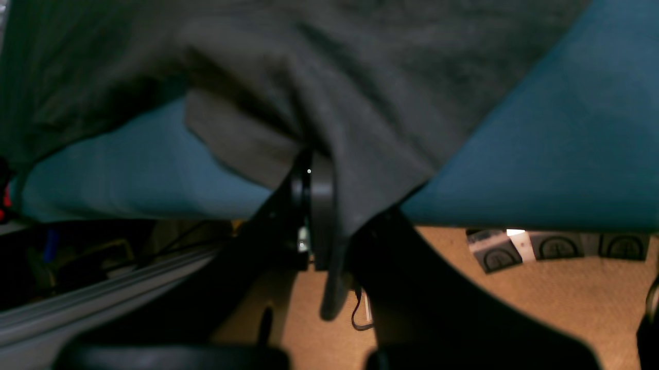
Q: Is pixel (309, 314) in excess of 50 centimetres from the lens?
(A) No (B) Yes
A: B
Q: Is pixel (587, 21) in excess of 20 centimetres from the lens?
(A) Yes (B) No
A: B
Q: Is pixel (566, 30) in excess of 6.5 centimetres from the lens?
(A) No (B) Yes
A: B
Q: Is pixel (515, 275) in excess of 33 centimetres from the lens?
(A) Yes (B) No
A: A
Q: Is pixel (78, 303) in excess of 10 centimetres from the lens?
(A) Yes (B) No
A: A
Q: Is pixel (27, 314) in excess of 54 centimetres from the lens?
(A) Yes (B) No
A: B
